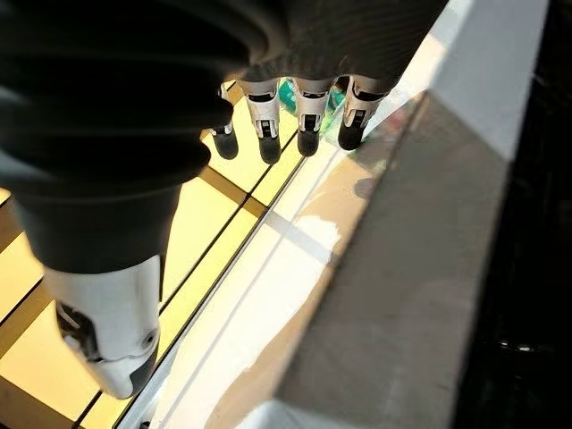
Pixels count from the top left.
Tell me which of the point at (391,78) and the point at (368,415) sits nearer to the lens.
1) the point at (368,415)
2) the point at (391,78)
1)
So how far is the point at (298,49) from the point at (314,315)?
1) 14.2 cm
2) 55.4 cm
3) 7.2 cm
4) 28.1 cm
3)
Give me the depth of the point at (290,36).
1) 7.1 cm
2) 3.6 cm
1)
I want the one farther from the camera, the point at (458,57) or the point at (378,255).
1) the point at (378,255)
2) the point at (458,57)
2)
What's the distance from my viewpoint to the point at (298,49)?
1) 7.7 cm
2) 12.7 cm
1)
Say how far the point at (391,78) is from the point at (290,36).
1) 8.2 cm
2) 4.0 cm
2)
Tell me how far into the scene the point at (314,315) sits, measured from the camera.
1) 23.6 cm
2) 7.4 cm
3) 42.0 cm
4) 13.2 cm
2)
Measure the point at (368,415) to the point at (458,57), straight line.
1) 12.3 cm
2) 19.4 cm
1)
